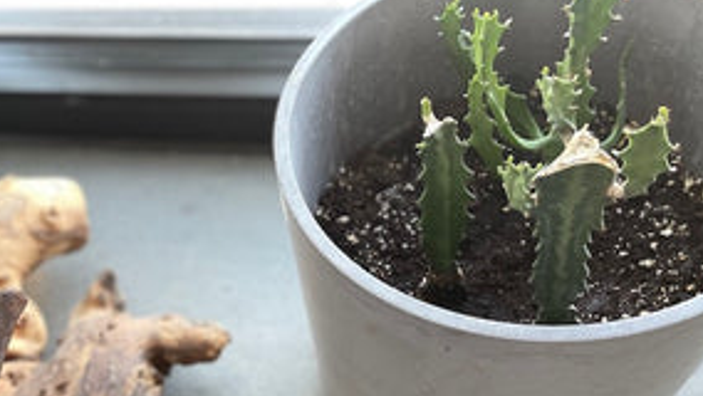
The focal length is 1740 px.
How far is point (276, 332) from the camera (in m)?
0.76
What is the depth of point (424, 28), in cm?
63.5
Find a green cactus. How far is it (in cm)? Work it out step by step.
Location: (568, 223)
Edges: (548, 320), (587, 132)
Span in pixels = √((587 - 548)² + (320 - 132)²) = 192 px
True span ≈ 6.2 cm
Distance from the camera = focal length × true span / span in pixels = 1740 × 6.2 / 192 = 56.2 cm
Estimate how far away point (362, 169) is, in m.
0.66
